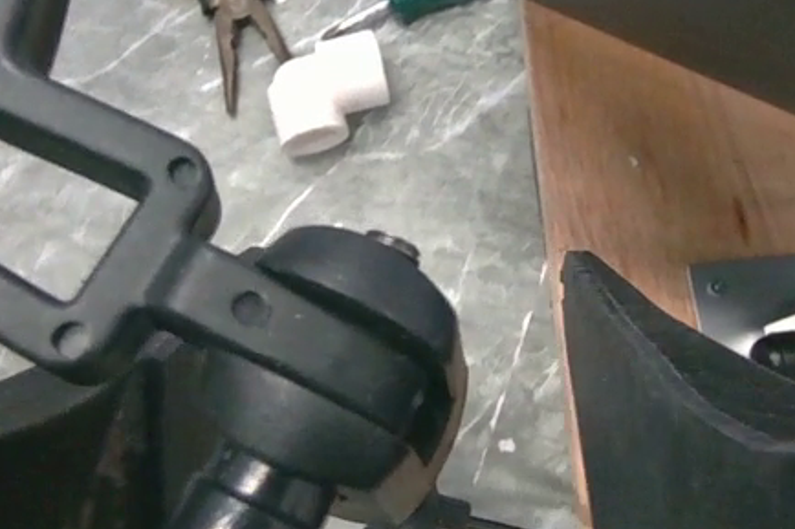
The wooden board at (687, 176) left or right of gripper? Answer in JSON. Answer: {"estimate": "right"}
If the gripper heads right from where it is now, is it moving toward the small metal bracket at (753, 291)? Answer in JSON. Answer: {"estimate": true}
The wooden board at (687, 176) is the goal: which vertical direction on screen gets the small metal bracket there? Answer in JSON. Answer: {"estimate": "up"}
